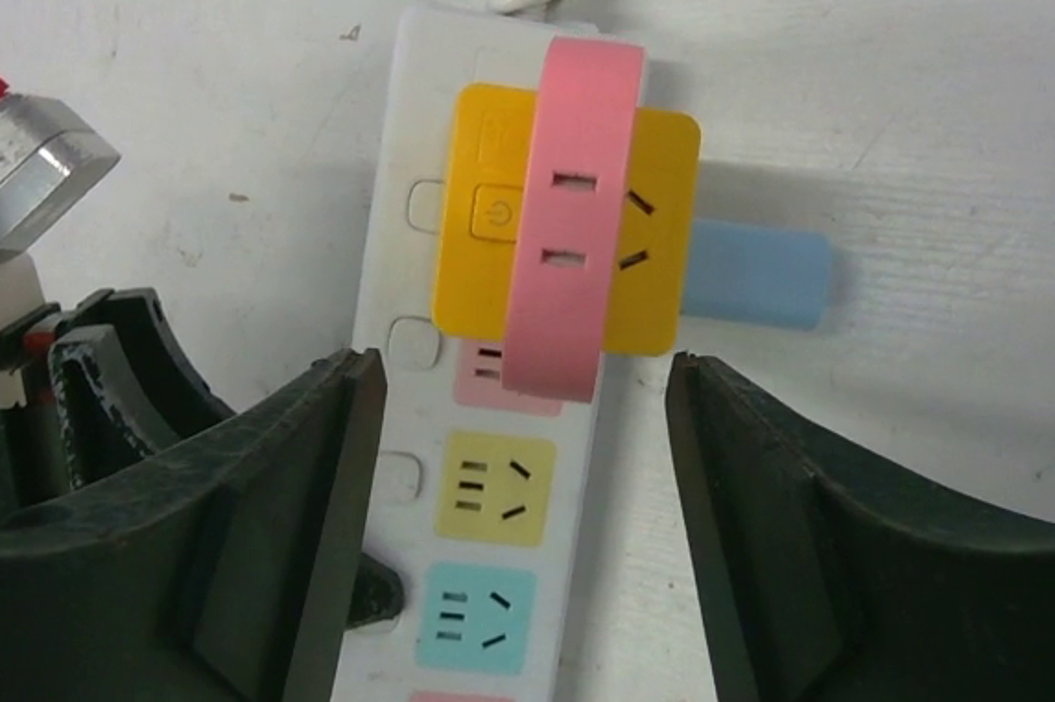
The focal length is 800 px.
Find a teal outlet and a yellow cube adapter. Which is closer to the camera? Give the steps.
Teal outlet: at (476, 620), depth: about 25.0 cm
Yellow cube adapter: at (493, 126), depth: about 18.1 cm
Compare the depths: 18.1 < 25.0
Closer to the camera: yellow cube adapter
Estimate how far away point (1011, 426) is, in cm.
21.9
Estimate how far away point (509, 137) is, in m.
0.181
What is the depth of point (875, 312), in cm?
23.7
